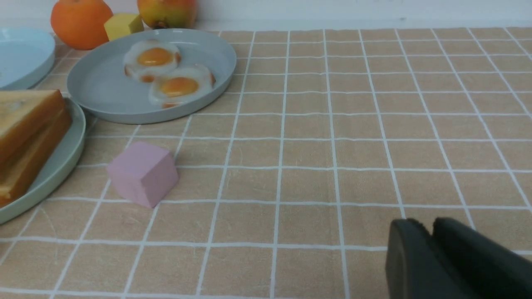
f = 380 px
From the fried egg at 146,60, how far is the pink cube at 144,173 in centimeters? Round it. Approx. 23 cm
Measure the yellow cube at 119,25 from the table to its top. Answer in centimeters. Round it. Approx. 4 cm
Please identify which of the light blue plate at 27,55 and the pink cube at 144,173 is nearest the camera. The pink cube
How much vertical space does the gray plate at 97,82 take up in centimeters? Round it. Approx. 2 cm
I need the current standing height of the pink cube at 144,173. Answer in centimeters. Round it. Approx. 3 cm
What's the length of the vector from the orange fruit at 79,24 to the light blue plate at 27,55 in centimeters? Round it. Approx. 9 cm
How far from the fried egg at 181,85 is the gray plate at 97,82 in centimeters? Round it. Approx. 10 cm
